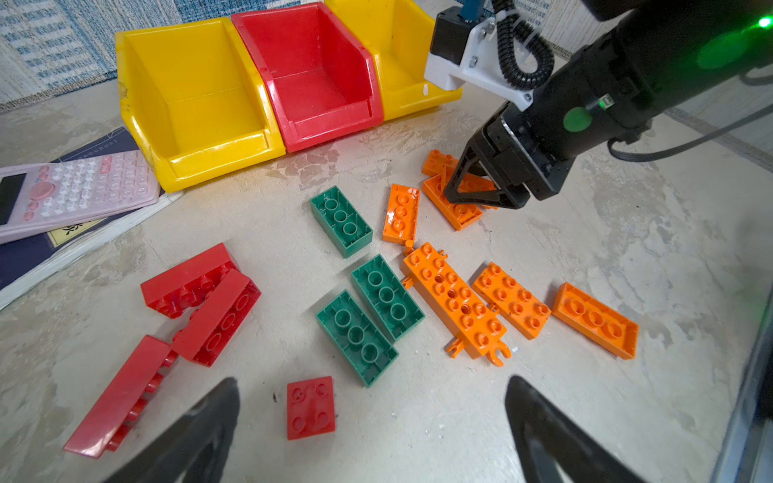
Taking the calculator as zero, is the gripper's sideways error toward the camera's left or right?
right

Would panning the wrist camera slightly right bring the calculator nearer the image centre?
no

